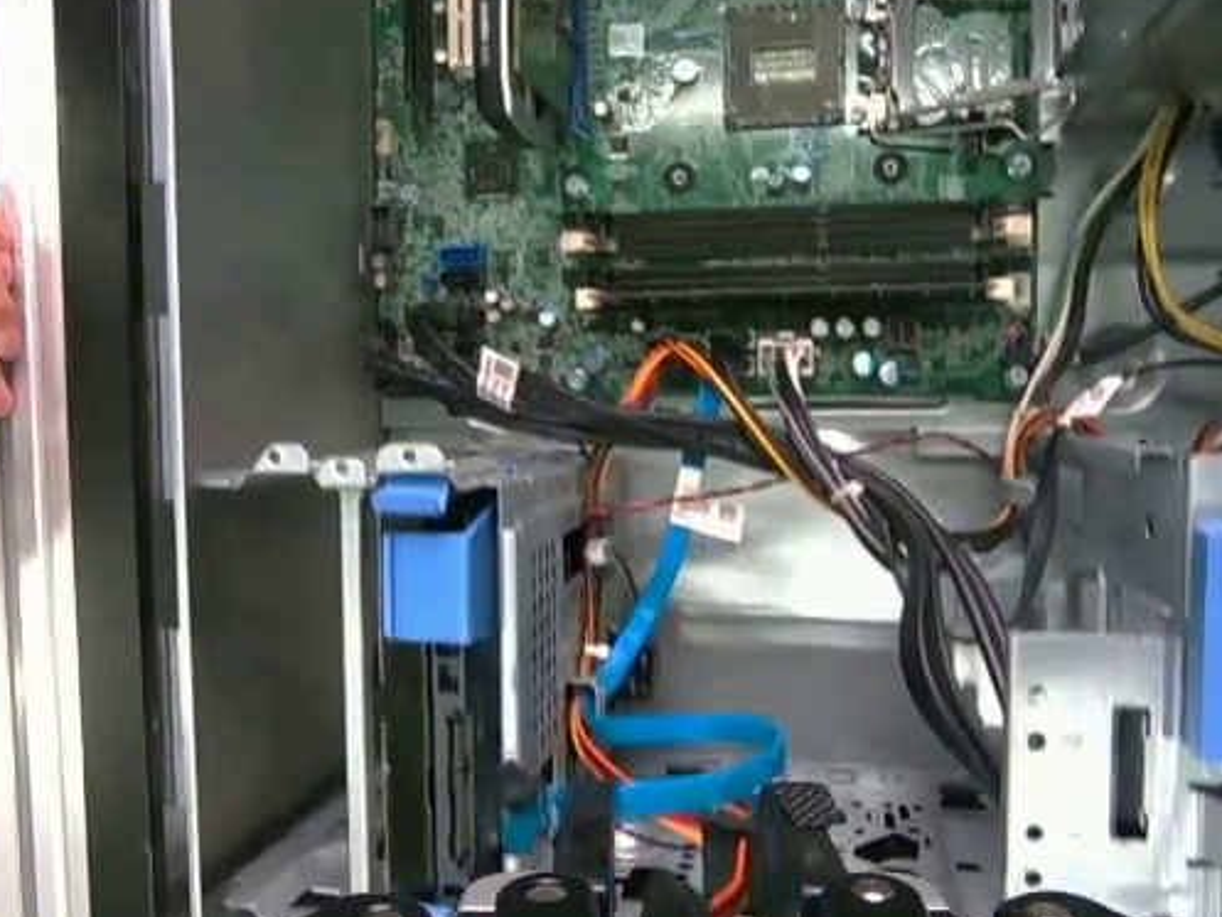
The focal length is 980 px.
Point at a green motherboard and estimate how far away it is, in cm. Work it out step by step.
Pixel: (687, 168)
Opposite edges: (377, 125), (1033, 125)
Size in pixels = 1033 - 377 = 656 px
True size ~ 24.0 cm
Depth = focal length * true size / size in pixels = 980 * 24.0 / 656 = 35.9 cm
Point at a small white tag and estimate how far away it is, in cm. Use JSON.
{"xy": [719, 519], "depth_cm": 31.9}
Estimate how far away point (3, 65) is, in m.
0.44
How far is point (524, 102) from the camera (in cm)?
31.4
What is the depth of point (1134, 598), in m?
0.23
